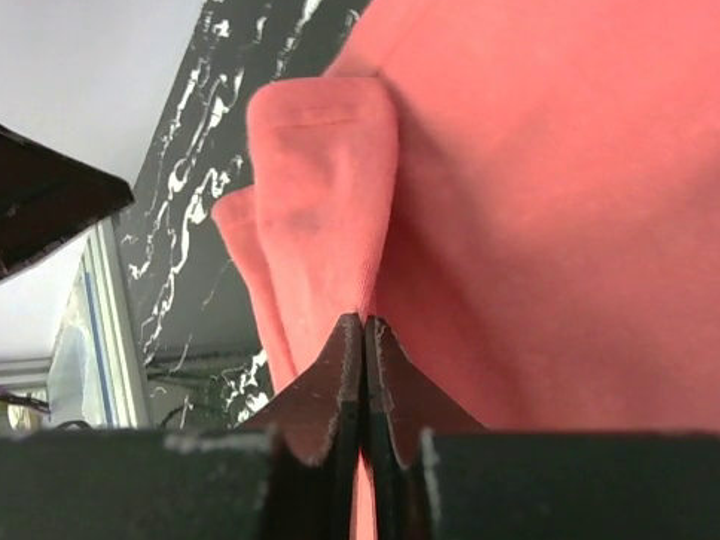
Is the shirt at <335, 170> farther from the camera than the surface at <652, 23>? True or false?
true
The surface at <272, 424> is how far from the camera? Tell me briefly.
I'd estimate 7.9 centimeters.
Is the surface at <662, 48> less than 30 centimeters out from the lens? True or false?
true
